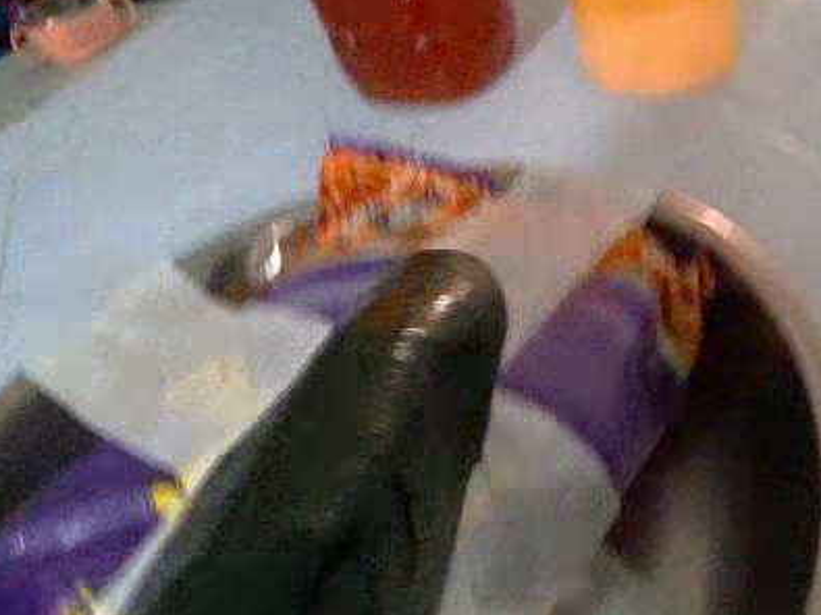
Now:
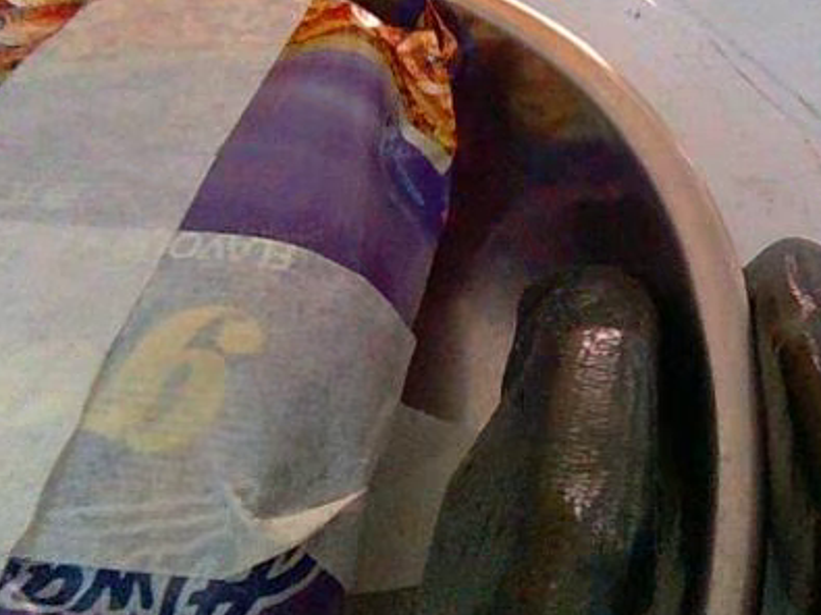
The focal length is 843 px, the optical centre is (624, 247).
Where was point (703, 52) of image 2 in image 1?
out of view
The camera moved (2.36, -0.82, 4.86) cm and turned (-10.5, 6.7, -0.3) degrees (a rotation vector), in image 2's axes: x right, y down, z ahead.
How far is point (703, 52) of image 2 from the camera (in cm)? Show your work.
Same point in image 1: out of view, so can't triangulate
Depth by eye ≈ 15.6 cm
